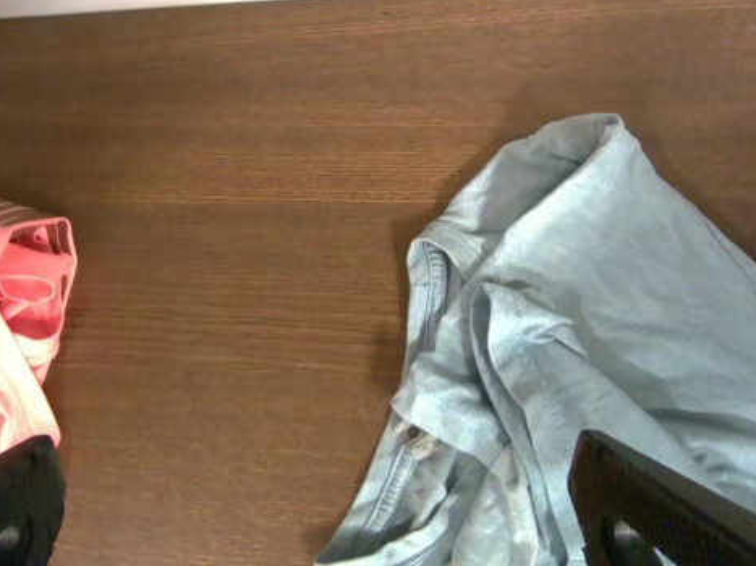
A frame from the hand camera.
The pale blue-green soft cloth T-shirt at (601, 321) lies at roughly 28.1 cm from the camera.
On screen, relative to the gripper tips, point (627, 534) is lower.
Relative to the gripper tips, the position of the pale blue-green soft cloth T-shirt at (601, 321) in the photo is higher.
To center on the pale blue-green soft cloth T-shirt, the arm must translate right.
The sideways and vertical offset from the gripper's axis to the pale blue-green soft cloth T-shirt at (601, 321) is 15.2 cm right and 7.3 cm down.
